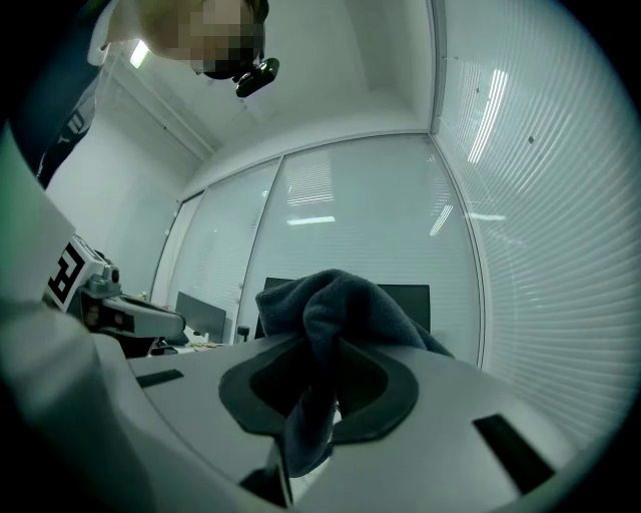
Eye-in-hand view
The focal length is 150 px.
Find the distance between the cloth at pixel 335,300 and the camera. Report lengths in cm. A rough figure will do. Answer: Depth: 9 cm.
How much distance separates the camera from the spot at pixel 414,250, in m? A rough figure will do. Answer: Approximately 0.65 m.
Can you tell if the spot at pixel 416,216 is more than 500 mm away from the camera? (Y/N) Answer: Y
